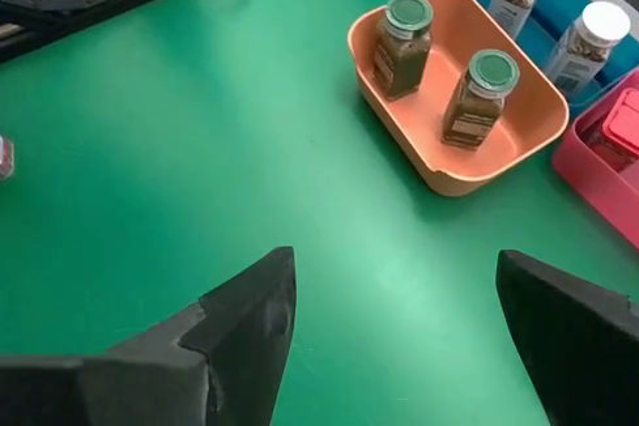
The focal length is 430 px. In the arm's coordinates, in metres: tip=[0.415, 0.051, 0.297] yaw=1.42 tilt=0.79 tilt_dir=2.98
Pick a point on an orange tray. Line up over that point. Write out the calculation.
Orange tray: pixel (369, 52)
Going straight down, the gripper lands at: (368, 354)
Error right in the picture ≈ -0.001 m
Error up in the picture ≈ 0.299 m
Picture right, in the arm's axes = (cos(yaw), sin(yaw)) = (cos(1.42), sin(1.42)) = (0.150, 0.989)
Picture up, in the arm's axes = (-sin(yaw), cos(yaw)) = (-0.989, 0.150)
Move = error right × picture right + error up × picture up = -0.001 × (0.150, 0.989) + 0.299 × (-0.989, 0.150) = (-0.296, 0.044) m
New position = tip + move = (0.415, 0.051) + (-0.296, 0.044) = (0.119, 0.095) m
Distance to move = √((-0.296)² + 0.044²) = 0.299 m
Lined up to begin with (within 0.02 m)? 0.299 ≥ 0.02, so no
